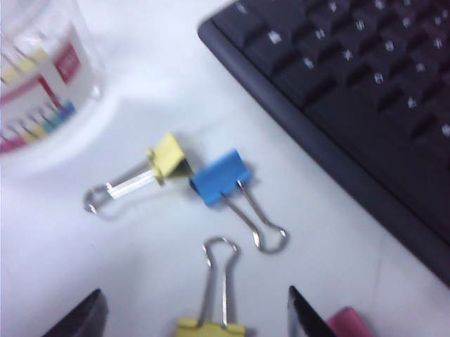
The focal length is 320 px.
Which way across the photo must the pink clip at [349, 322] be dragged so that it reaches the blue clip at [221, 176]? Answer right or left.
left
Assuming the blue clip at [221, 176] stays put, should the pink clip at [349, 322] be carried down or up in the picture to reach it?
up
